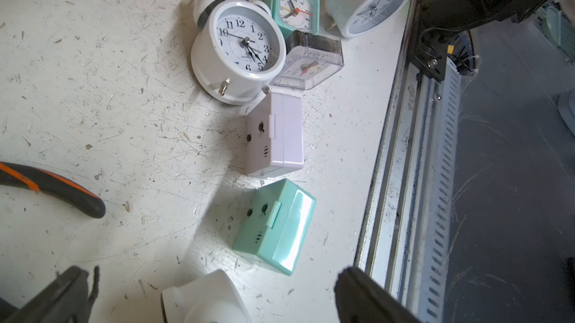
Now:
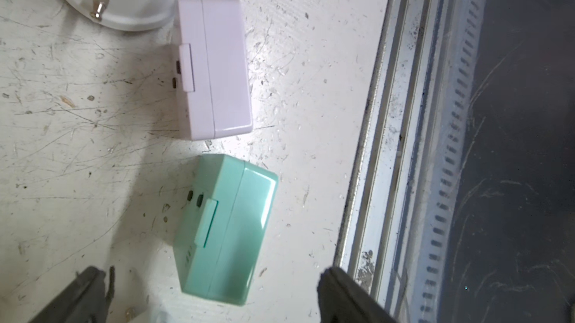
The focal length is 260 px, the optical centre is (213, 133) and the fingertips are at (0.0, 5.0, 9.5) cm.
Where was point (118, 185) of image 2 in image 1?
[204, 195]
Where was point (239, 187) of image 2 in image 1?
[293, 200]
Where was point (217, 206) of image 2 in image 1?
[281, 206]
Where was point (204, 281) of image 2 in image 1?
[269, 250]
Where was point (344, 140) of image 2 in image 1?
[355, 205]
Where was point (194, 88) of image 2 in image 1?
[274, 137]
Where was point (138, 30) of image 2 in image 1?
[232, 104]
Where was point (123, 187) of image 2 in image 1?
[207, 197]
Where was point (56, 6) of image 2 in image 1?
[190, 83]
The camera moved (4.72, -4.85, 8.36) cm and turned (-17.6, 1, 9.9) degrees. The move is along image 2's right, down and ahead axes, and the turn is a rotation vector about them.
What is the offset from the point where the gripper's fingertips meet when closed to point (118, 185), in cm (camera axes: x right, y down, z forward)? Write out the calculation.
Match in image 1: (204, 195)
Lens distortion: small
Without the rotation = (204, 195) rotated by (17.6, -1, -9.9) degrees = (203, 115)
Disparity in x = 203 - 118 = 85 px
Pixels from centre = 203 - 213 = -10 px
Depth = (focal length * move right - pixels from centre * move ahead) / disparity = (260 * 4.72 - (-10) * 8.36) / 85 = (1227.2 - (-83.6)) / 85 = 1310.8 / 85 = 15.4 cm
Right of the camera: about -5.7 cm
Down from the camera: about 2.9 cm
Offset = (right, down, depth) - fingertips = (-5.7, 2.9, 15.4) - (0.0, 5.0, 9.5) = (-5.7, -2.1, 5.9) cm
Would the fingertips close on that exact spot? no
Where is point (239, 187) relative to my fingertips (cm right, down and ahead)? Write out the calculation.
Match in image 1: (293, 200)
Lens distortion: small
Without the rotation = (293, 200) rotated by (17.6, -1, -9.9) degrees = (290, 105)
Disparity in y = 105 - 187 = -82 px
Pixels from centre = 105 - 133 = -28 px
Depth = (focal length * move down - pixels from centre * move ahead) / disparity = (260 * (-4.85) - (-28) * 8.36) / (-82) = (-1261 - (-234.08)) / (-82) = -1026.92 / (-82) = 12.5 cm
Right of the camera: about 1.2 cm
Down from the camera: about 2.4 cm
Offset = (right, down, depth) - fingertips = (1.2, 2.4, 12.5) - (0.0, 5.0, 9.5) = (1.2, -2.6, 3.0) cm
Would the fingertips close on that exact spot? no
